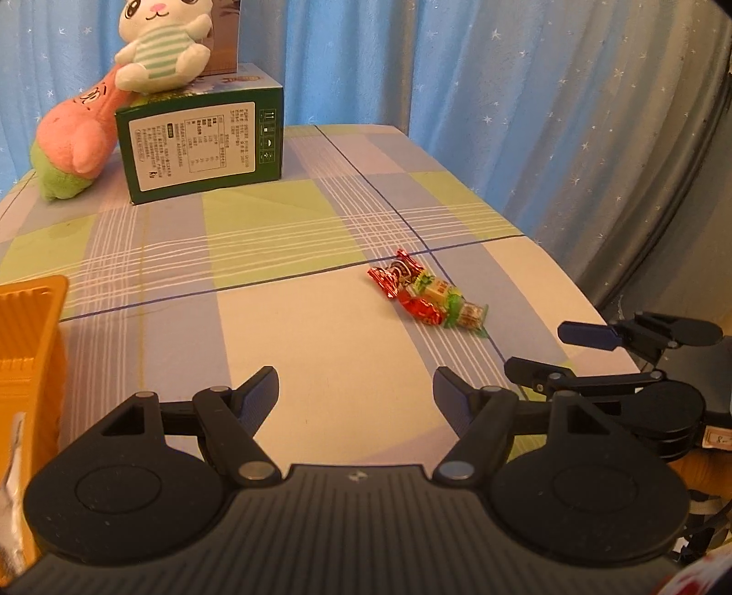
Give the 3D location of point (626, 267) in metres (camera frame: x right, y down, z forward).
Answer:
(1.006, -0.083, 0.987)

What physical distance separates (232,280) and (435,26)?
65.4cm

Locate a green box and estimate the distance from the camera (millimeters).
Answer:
(201, 142), 346 millimeters

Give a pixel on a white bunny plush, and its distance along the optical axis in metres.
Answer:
(160, 41), 0.262 metres

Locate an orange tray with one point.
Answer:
[27, 357]

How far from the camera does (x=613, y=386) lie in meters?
0.14

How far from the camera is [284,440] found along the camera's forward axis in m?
0.21

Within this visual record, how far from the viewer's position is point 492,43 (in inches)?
22.20

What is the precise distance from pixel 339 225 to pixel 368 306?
11.8cm

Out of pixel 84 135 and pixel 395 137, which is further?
pixel 395 137

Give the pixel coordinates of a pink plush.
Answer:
[77, 137]

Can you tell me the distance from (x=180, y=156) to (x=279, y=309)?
0.24 m

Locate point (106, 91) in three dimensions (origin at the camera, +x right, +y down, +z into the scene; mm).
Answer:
(-366, -288, 332)

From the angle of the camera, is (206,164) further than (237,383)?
Yes

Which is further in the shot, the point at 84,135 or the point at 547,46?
the point at 547,46

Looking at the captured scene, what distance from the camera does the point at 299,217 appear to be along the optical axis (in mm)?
374

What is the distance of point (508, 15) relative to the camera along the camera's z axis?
50.3cm

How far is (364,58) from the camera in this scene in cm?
60.4

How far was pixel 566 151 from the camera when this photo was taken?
2.569ft

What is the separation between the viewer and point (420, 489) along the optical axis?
55 mm

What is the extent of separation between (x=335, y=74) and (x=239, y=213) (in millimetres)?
487
